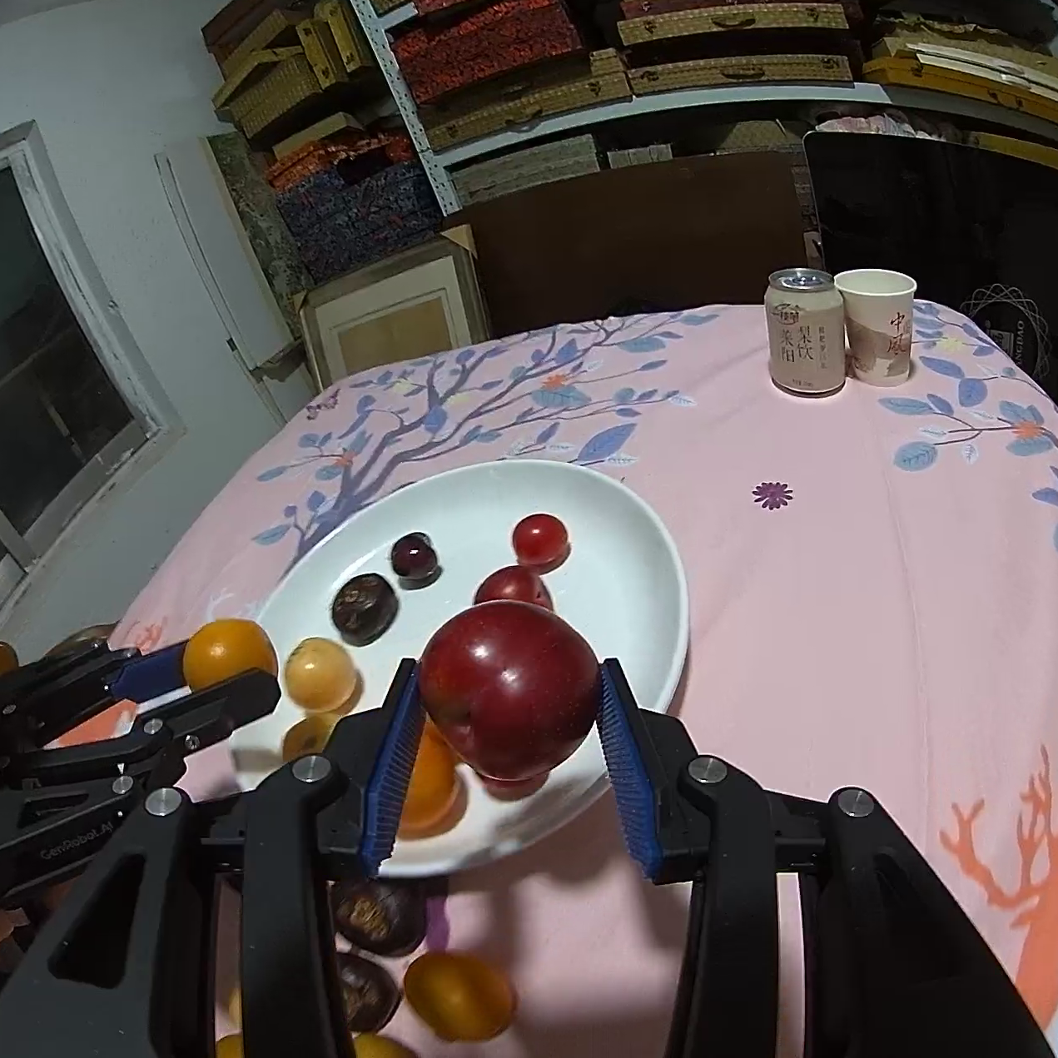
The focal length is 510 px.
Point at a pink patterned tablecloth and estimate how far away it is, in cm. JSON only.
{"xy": [884, 601], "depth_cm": 20.5}
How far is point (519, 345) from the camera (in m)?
0.57
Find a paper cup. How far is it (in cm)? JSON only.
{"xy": [877, 326], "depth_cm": 29.0}
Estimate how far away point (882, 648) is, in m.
0.19
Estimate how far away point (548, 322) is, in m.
1.26
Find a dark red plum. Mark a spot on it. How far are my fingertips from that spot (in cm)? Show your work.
Where the fingertips would meet: pixel (517, 685), depth: about 12.9 cm
Dark red plum: pixel (509, 688), depth: about 9.9 cm
Forward = object depth - fingertip depth = 9.9 - 12.9 = -3.0 cm
Right of the fingertips: about -0.2 cm
Down from the fingertips: about -0.8 cm
Total distance = sqrt(forward^2 + right^2 + down^2) = sqrt((-3.0)^2 + (-0.2)^2 + (-0.8)^2) = 3.1 cm
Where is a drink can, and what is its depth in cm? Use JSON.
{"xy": [807, 333], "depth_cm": 31.0}
